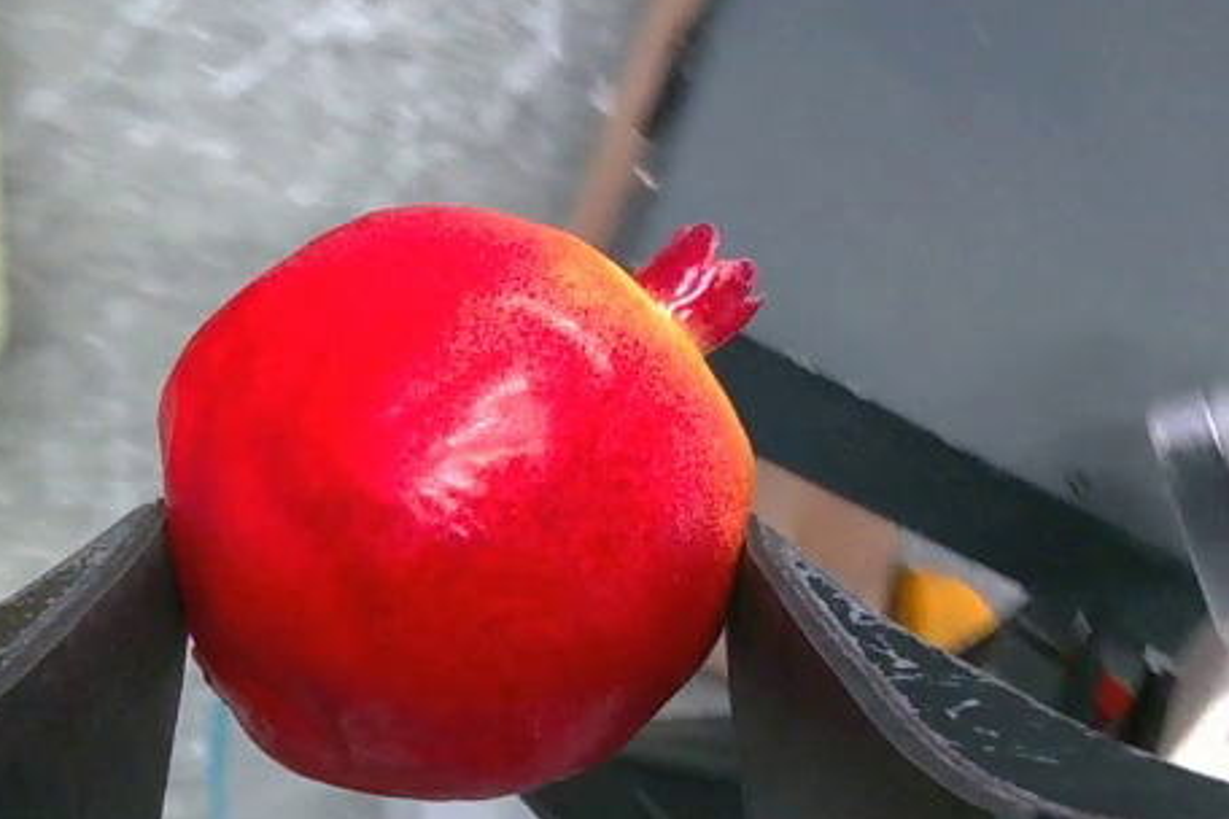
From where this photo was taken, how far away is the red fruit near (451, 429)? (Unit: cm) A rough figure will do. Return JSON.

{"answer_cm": 11}

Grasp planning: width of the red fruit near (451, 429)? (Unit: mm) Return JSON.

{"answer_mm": 63}

